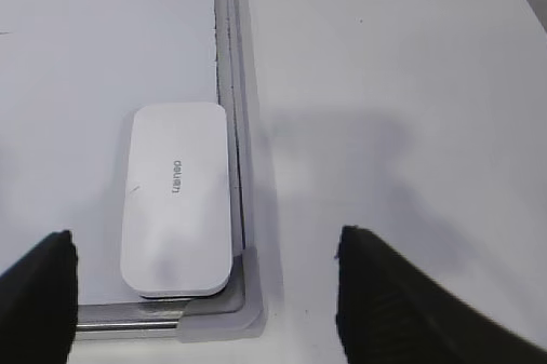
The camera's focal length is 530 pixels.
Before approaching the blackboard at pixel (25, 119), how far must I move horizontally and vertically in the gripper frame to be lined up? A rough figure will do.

left by 0.13 metres, down by 0.06 metres

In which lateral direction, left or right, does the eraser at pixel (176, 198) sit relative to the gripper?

left

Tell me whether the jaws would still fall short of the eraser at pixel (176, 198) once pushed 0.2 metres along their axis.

no

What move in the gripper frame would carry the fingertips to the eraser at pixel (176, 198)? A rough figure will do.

left by 0.01 metres, down by 0.08 metres, forward by 0.17 metres

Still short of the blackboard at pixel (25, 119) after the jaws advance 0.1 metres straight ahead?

yes

